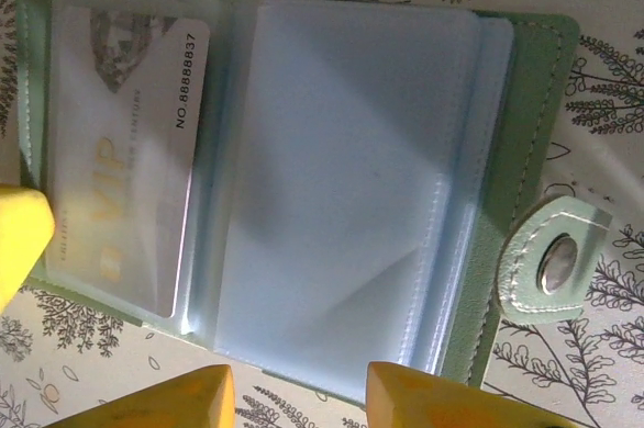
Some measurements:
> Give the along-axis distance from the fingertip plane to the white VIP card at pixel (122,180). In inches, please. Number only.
2.1
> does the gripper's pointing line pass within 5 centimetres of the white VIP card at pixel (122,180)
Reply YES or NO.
NO
